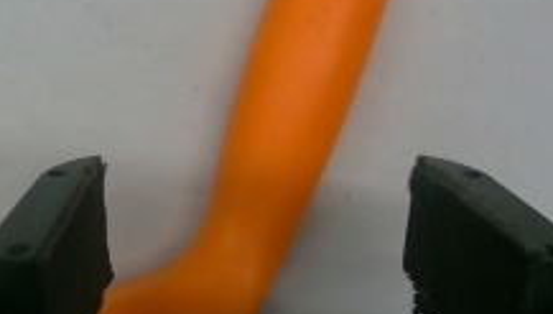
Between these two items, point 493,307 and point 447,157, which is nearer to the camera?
point 493,307

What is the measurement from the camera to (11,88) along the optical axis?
0.124 meters

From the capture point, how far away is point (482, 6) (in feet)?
0.451

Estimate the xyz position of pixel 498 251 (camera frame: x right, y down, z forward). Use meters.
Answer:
(0.029, 0.013, 0.078)

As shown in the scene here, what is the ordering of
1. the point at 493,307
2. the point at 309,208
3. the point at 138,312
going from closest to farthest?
the point at 493,307 → the point at 138,312 → the point at 309,208

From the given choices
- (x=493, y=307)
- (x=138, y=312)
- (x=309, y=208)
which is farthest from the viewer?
(x=309, y=208)

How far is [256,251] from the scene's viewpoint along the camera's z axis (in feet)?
0.380

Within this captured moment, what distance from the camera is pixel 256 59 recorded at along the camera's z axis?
121 mm

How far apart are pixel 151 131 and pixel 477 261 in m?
0.077

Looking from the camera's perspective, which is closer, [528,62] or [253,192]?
[253,192]

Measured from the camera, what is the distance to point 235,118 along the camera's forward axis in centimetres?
12.0

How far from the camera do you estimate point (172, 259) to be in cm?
12.9

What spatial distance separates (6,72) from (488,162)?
11.6 centimetres

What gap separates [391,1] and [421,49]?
13 mm

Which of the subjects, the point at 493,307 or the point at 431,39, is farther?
the point at 431,39

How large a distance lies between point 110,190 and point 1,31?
4.5 centimetres

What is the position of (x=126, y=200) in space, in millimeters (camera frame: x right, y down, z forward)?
(-36, 10, 128)

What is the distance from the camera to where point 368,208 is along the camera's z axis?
5.28 inches

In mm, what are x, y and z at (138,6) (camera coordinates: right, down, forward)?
(-33, -35, 128)

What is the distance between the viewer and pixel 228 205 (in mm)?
117

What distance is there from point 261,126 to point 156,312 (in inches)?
1.74

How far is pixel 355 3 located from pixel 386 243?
0.182 ft

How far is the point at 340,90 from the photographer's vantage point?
0.394 ft
